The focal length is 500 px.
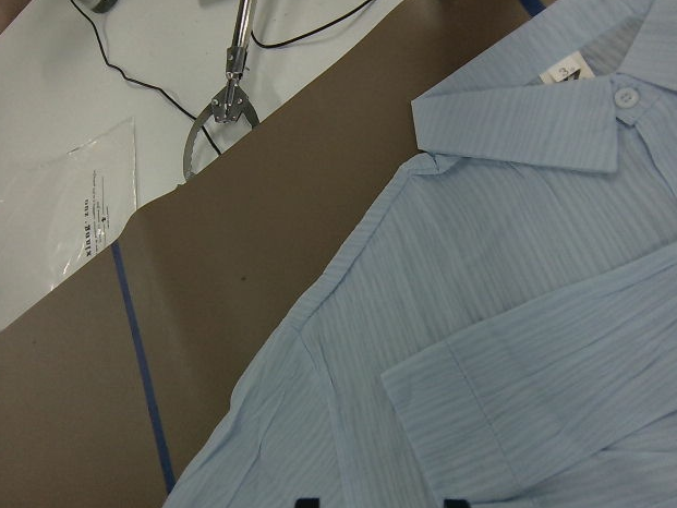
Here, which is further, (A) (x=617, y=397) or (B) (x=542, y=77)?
(B) (x=542, y=77)

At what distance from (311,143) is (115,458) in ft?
1.003

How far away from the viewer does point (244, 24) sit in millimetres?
569

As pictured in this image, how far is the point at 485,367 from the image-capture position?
29.4cm

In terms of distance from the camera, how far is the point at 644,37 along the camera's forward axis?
0.968ft

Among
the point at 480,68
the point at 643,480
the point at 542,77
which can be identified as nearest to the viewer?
the point at 643,480

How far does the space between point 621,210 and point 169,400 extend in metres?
0.349

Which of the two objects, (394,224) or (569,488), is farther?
(394,224)

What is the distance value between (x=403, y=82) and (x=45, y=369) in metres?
0.425

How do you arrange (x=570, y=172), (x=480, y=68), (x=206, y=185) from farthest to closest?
(x=206, y=185) > (x=480, y=68) > (x=570, y=172)

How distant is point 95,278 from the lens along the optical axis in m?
0.483

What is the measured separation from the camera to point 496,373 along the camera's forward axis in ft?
0.951

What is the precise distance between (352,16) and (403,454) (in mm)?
446

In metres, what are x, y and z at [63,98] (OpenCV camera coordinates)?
(-0.427, -0.242, 0.783)

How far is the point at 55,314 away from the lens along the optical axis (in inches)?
19.70

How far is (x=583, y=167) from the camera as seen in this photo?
29.3 centimetres

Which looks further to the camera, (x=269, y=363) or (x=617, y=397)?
(x=269, y=363)

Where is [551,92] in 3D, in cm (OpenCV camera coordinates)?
(13.2, -10.1, 31.3)

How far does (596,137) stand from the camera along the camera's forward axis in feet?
0.963

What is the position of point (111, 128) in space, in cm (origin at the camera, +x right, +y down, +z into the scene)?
(-31.8, -17.7, 70.7)

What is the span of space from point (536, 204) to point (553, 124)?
0.166 feet

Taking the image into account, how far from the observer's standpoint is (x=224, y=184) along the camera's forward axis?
0.432 metres

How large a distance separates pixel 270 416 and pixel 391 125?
8.89 inches
